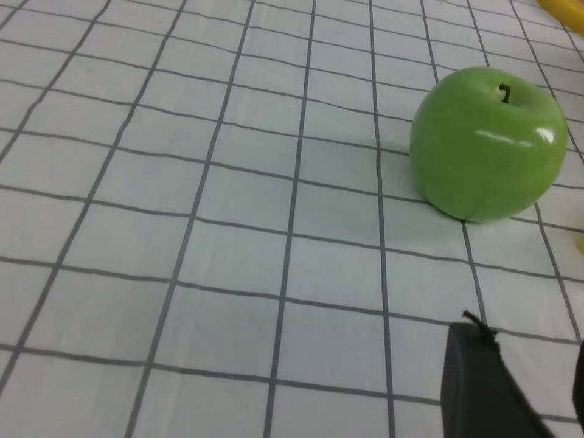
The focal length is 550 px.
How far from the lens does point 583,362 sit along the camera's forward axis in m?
0.11

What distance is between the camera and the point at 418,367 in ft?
0.77

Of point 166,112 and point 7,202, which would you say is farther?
point 166,112

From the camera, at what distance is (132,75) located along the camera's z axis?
34.4cm

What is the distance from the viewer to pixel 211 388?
0.21m

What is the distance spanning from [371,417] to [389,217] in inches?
4.58

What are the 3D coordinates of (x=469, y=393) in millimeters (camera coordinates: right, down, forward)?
(29, 28, 88)

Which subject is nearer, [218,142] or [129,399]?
[129,399]

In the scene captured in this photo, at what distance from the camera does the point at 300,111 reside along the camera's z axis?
35.1 centimetres

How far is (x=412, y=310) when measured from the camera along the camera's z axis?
25.6 centimetres

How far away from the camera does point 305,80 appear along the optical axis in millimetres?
376

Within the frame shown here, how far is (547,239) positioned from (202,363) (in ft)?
0.68

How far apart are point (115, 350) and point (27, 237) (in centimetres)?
7.1

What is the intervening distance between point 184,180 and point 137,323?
0.09m

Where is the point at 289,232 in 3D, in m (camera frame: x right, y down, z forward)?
(-0.001, 0.007, 0.277)

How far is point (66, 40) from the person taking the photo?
1.171 ft

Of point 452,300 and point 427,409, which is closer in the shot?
point 427,409

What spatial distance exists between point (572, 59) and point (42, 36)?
423 millimetres

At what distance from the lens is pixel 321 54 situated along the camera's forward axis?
404 mm

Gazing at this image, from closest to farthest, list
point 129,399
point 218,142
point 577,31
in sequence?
point 129,399, point 218,142, point 577,31

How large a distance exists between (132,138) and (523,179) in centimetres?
20.5

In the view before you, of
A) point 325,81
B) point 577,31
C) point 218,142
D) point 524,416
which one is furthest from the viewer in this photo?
point 577,31

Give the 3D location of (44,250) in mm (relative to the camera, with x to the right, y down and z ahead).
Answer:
(-107, 14, 246)
